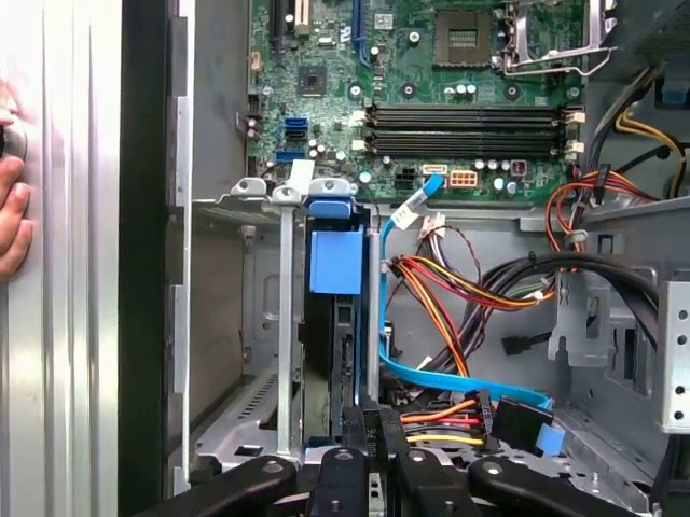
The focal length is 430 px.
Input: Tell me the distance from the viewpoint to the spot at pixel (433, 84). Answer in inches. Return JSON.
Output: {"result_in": 12.3}
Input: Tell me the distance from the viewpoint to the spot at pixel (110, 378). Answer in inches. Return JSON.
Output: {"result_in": 13.8}
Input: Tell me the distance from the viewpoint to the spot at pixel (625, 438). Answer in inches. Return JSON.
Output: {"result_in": 9.8}
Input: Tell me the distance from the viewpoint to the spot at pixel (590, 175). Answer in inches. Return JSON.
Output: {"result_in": 11.1}
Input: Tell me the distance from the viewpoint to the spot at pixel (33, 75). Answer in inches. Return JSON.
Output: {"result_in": 13.7}
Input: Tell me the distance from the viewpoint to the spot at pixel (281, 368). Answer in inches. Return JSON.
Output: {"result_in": 7.3}
